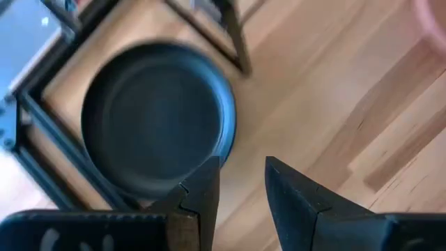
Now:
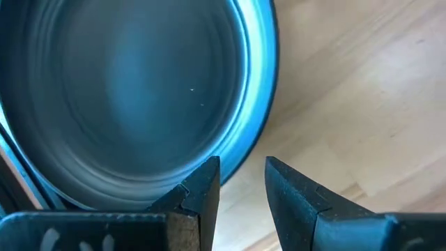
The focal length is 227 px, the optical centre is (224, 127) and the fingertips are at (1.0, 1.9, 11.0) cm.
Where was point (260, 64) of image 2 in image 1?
[227, 110]
